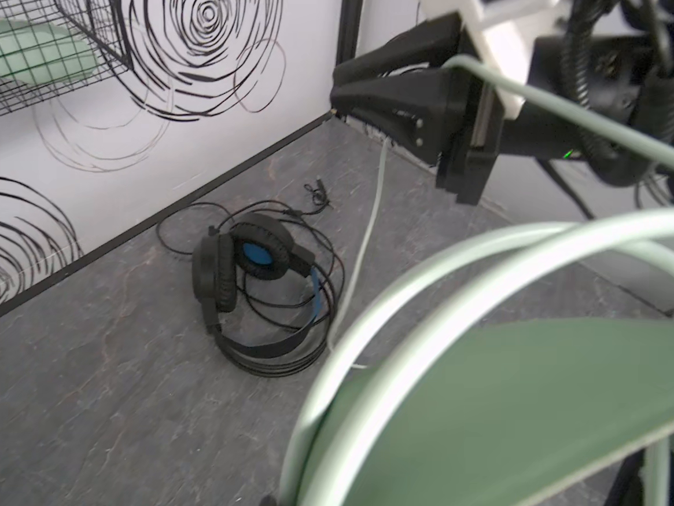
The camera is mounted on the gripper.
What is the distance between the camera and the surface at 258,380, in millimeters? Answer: I'd say 490 millimeters.
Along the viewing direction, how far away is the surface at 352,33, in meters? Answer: I'd say 0.82 meters.
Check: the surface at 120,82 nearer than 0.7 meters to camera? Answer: Yes
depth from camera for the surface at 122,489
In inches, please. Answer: Close to 15 inches.
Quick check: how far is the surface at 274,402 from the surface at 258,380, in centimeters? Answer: Roughly 3 centimeters.
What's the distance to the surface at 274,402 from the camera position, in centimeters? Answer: That's 47 centimeters.
